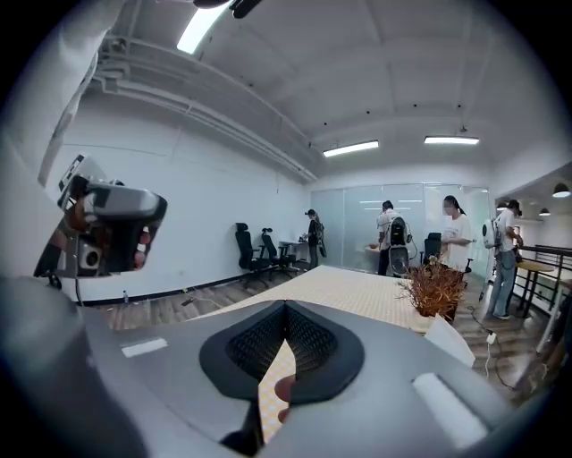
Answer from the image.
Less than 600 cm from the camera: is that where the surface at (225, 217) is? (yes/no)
Yes
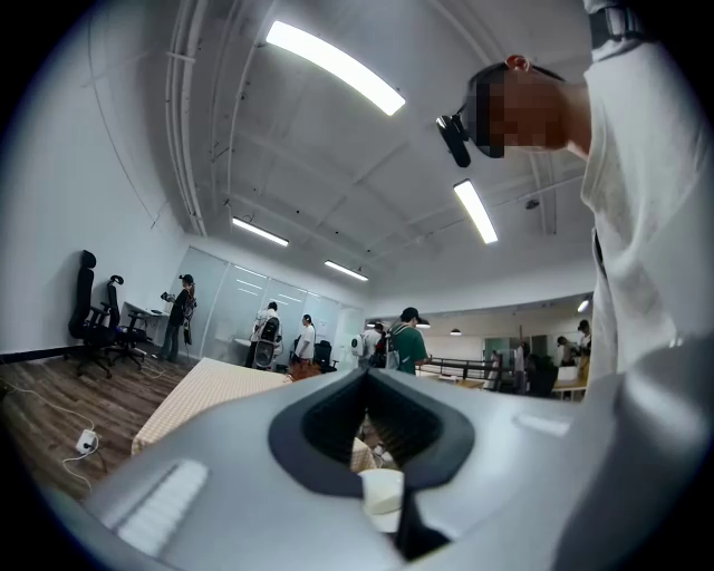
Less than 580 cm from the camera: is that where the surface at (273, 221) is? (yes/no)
Yes
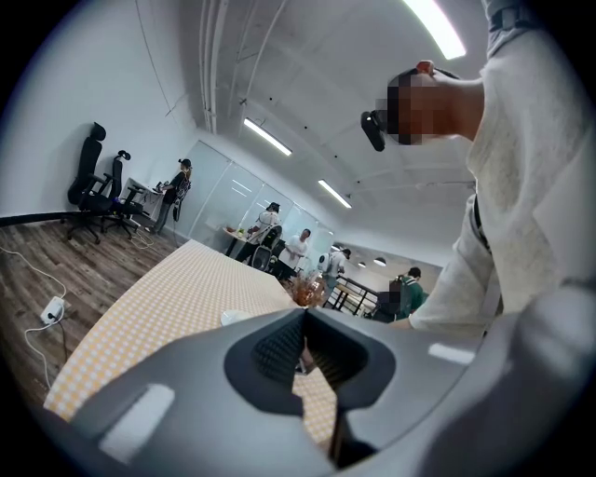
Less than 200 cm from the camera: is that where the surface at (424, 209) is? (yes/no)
No
